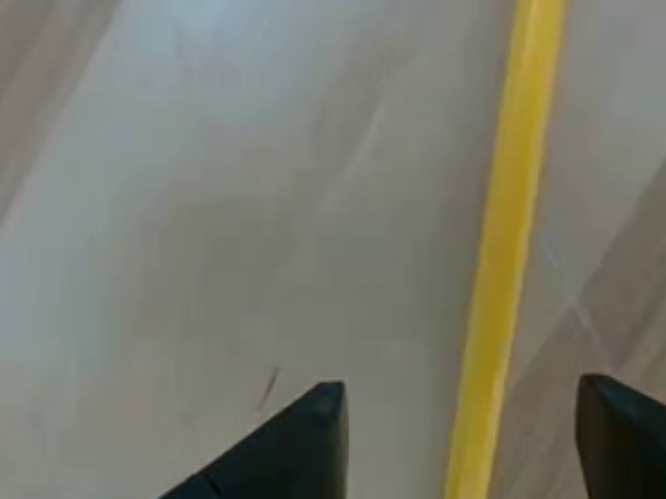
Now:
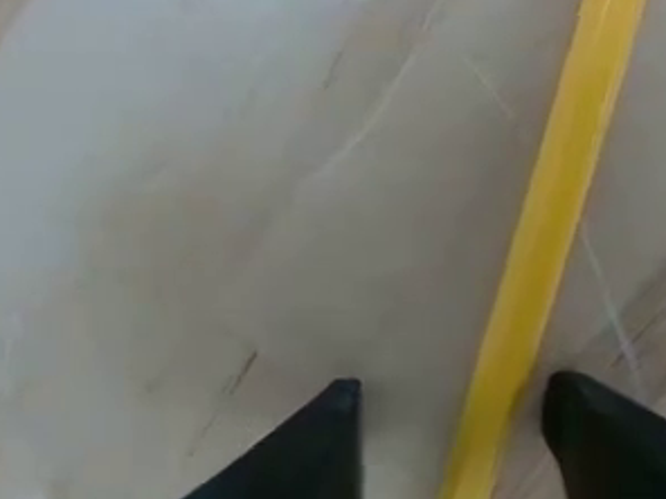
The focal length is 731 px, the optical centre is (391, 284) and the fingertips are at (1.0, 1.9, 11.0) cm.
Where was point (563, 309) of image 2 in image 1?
[531, 299]
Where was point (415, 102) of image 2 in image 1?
[386, 144]
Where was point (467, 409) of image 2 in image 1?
[462, 395]
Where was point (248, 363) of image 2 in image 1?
[271, 382]
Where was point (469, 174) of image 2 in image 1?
[436, 197]
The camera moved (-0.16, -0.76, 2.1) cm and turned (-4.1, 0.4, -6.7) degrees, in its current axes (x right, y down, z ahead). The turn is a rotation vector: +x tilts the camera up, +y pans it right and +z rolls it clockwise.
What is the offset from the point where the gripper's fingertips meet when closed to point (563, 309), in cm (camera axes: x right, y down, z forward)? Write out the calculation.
In image 1: (531, 299)
Lens distortion: small
With the camera's turn undone = (531, 299) rotated by (4.1, -0.4, 6.7) degrees = (526, 263)
Shift in y = 263 - 309 = -46 px
Pixels from centre = 263 - 284 = -21 px
Depth = (focal length × move down - pixels from centre × move ahead) / shift = (731 × (-0.76) - (-21) × 2.1) / (-46) = (-555.56 - (-44.1)) / (-46) = -511.46 / (-46) = 11.1 cm
Right of the camera = (x - centre x) × depth / focal length = (563 - 391) × 11.1 / 731 = 2.6 cm
Down from the camera = (y - centre y) × depth / focal length = (309 - 284) × 11.1 / 731 = 0.4 cm
From the fingertips = (right, down, depth) - fingertips = (2.6, 0.4, 11.1) - (1.0, 1.9, 11.0) = (1.6, -1.5, 0.1) cm
Would closing now pinch that exact spot? maybe
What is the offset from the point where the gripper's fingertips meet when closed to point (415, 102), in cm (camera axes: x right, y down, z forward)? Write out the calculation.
In image 1: (386, 144)
Lens distortion: small
With the camera's turn undone = (386, 144) rotated by (4.1, -0.4, 6.7) degrees = (401, 89)
Shift in x = 401 - 415 = -14 px
Pixels from centre = 401 - 391 = 10 px
Depth = (focal length × move right - pixels from centre × move ahead) / shift = (731 × (-0.16) - 10 × 2.1) / (-14) = (-116.96 - 21) / (-14) = -137.96 / (-14) = 9.9 cm
Right of the camera = (x - centre x) × depth / focal length = (415 - 391) × 9.9 / 731 = 0.3 cm
Down from the camera = (y - centre y) × depth / focal length = (102 - 284) × 9.9 / 731 = -2.5 cm
From the fingertips = (right, down, depth) - fingertips = (0.3, -2.5, 9.9) - (1.0, 1.9, 11.0) = (-0.7, -4.4, -1.1) cm
Would closing now pinch that exact spot? no
